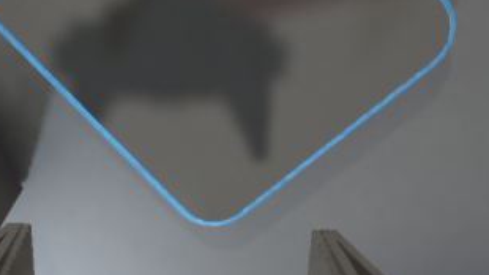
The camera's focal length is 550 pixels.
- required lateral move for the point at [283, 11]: Right.
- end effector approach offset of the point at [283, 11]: 0.034 m.
